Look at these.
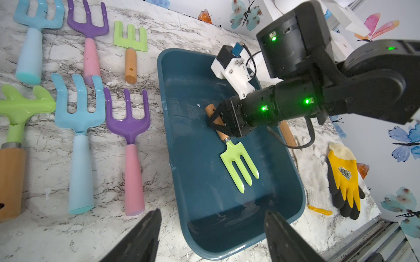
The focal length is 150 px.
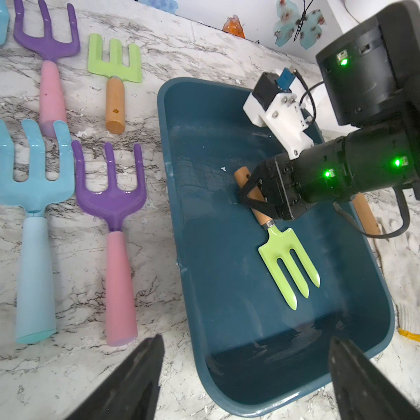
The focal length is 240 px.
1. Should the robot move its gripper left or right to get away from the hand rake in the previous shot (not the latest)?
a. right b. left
a.
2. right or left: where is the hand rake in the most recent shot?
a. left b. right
a.
